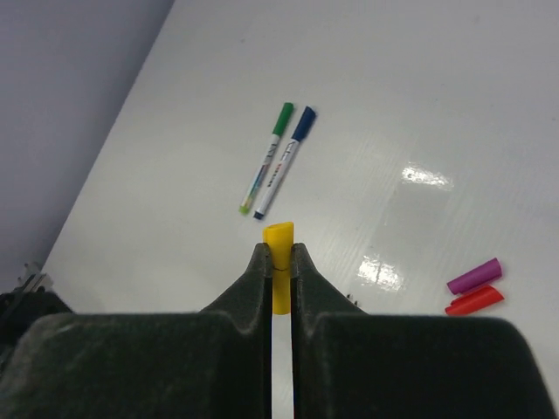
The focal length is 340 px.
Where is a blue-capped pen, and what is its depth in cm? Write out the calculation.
Pixel: (307, 118)
Edge pixels: (257, 218), (312, 109)
Span in the image = sqrt((312 - 257)^2 + (218 - 109)^2) = 122 px
Physical span: about 13.9 cm
Depth = focal length * physical span / span in the image = 340 * 13.9 / 122 = 38.7 cm
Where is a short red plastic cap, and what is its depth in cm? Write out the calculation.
Pixel: (484, 297)
Edge pixels: (447, 312), (497, 291)
Span in the image = sqrt((497 - 447)^2 + (312 - 291)^2) = 54 px
Physical span: about 3.9 cm
Depth = focal length * physical span / span in the image = 340 * 3.9 / 54 = 24.6 cm
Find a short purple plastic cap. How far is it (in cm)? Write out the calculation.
Pixel: (490, 271)
Edge pixels: (451, 290), (500, 266)
Span in the image = sqrt((500 - 451)^2 + (290 - 266)^2) = 55 px
Physical span: about 4.0 cm
Depth = focal length * physical span / span in the image = 340 * 4.0 / 55 = 24.7 cm
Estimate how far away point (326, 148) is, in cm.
37.5
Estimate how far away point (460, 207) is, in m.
0.289
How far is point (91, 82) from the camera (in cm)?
61.0
